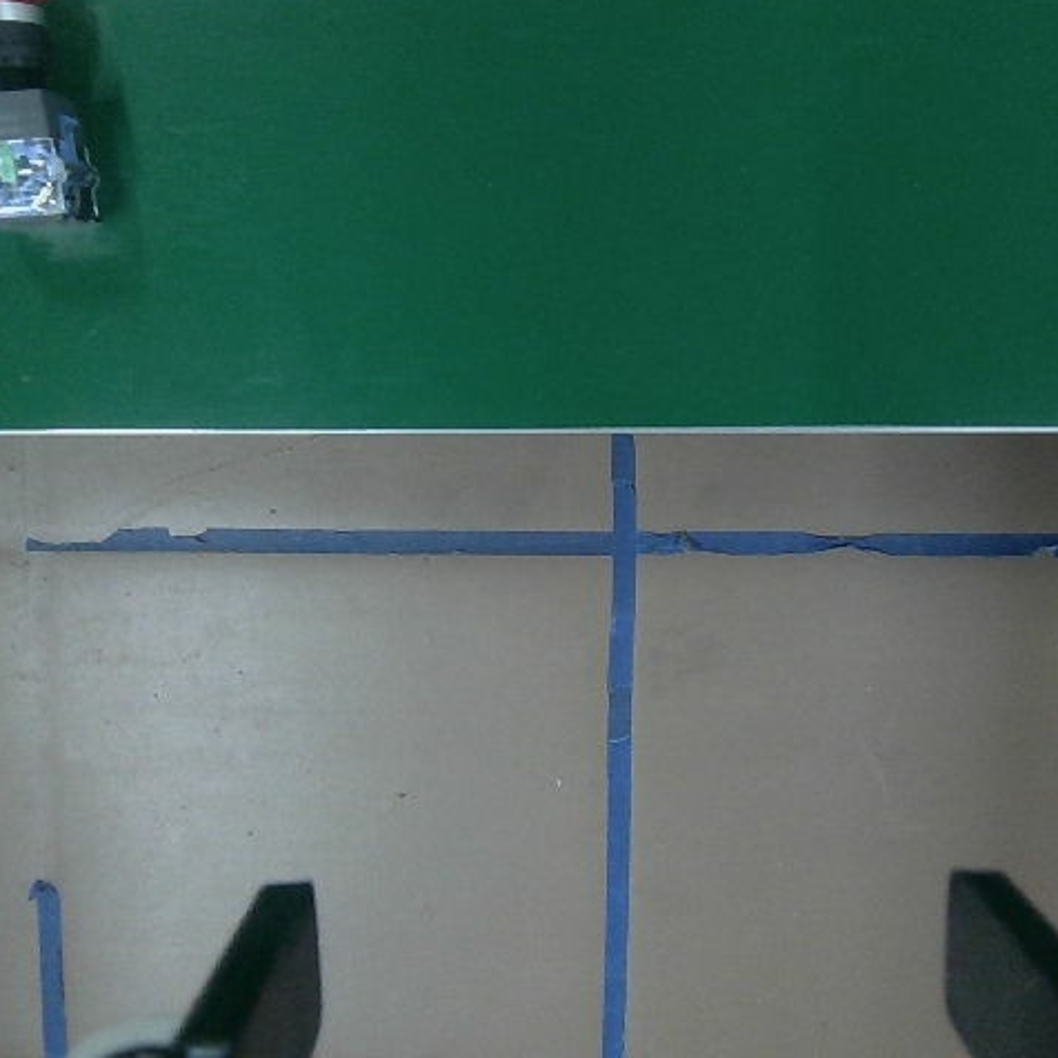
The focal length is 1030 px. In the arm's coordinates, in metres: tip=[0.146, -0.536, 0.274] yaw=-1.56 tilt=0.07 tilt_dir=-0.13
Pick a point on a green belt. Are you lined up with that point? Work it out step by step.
Green belt: at (614, 216)
Going straight down, the gripper lands at: (574, 634)
Offset right in the image ~ 0.016 m
Offset up in the image ~ 0.155 m
Image right, in the arm's axes = (cos(yaw), sin(yaw)) = (cos(-1.56), sin(-1.56)) = (0.011, -1.000)
Image up, in the arm's axes = (-sin(yaw), cos(yaw)) = (1.000, 0.011)
Move = offset right * image right + offset up * image up = 0.016 * (0.011, -1.000) + 0.155 * (1.000, 0.011) = (0.155, -0.014) m
Goal = tip + move = (0.146, -0.536) + (0.155, -0.014) = (0.301, -0.550) m
Distance to move = sqrt(0.155**2 + (-0.014)**2) = 0.156 m
Lined up (within 0.02 m)? 0.156 >= 0.02, so no
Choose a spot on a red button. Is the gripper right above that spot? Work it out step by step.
Red button: at (7, 123)
Going straight down, the gripper lands at: (574, 634)
Offset right in the image ~ -0.180 m
Offset up in the image ~ 0.185 m
Image right, in the arm's axes = (cos(yaw), sin(yaw)) = (cos(-1.56), sin(-1.56)) = (0.011, -1.000)
Image up, in the arm's axes = (-sin(yaw), cos(yaw)) = (1.000, 0.011)
Move = offset right * image right + offset up * image up = -0.180 * (0.011, -1.000) + 0.185 * (1.000, 0.011) = (0.183, 0.182) m
Goal = tip + move = (0.146, -0.536) + (0.183, 0.182) = (0.329, -0.354) m
Distance to move = sqrt(0.183**2 + 0.182**2) = 0.258 m
Lined up (within 0.02 m)? 0.258 >= 0.02, so no
